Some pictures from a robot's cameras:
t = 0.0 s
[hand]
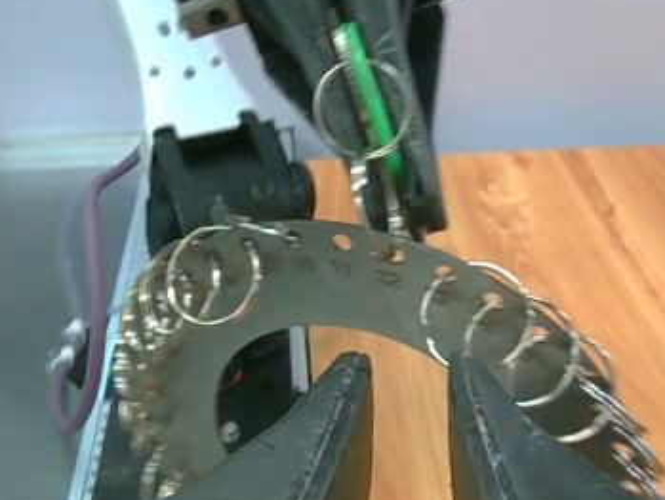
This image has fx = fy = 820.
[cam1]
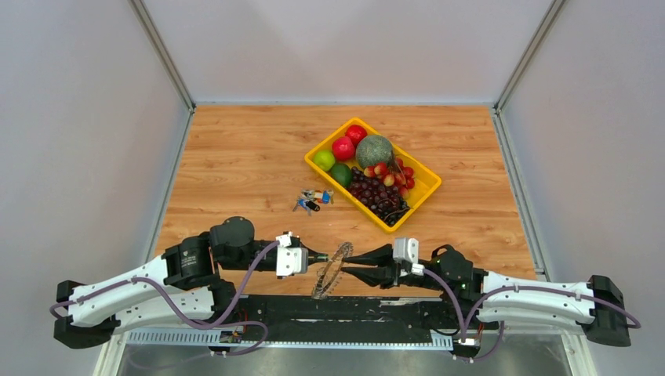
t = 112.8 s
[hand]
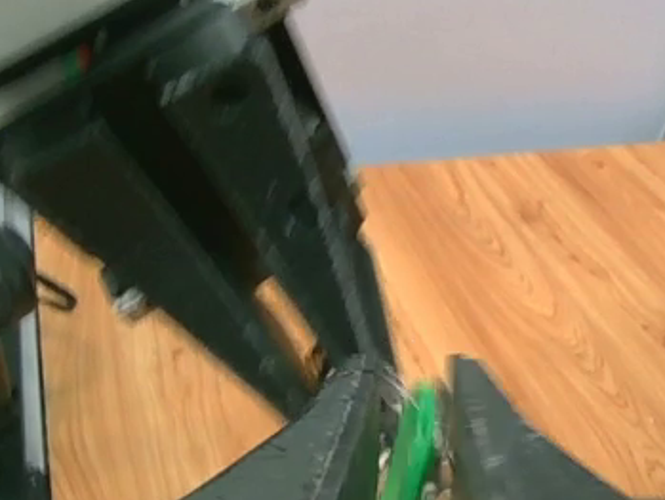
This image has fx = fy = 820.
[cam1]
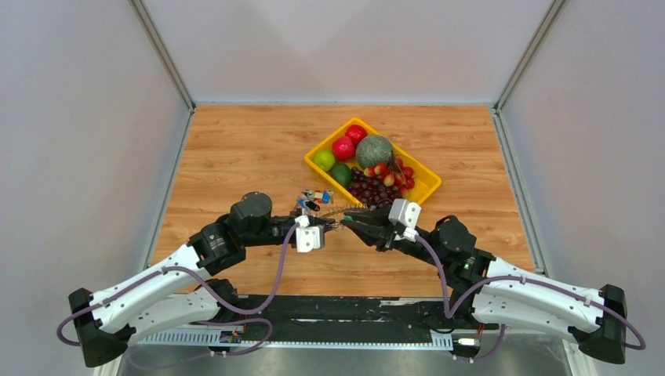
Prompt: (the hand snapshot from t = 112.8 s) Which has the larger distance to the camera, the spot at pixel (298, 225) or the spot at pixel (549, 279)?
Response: the spot at pixel (549, 279)

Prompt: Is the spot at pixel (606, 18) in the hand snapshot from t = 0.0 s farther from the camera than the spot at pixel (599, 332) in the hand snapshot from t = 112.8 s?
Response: yes

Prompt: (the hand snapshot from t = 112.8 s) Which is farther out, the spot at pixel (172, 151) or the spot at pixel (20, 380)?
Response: the spot at pixel (20, 380)

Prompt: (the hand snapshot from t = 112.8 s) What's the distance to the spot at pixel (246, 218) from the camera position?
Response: 18.0 centimetres

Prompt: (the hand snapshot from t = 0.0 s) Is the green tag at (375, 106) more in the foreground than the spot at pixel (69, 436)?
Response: yes

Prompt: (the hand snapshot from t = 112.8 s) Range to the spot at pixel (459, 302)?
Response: 64.9 centimetres

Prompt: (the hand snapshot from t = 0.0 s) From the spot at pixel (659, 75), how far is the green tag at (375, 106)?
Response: 70.1 centimetres

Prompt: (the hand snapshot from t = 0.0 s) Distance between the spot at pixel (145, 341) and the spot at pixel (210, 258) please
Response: 2.2 centimetres

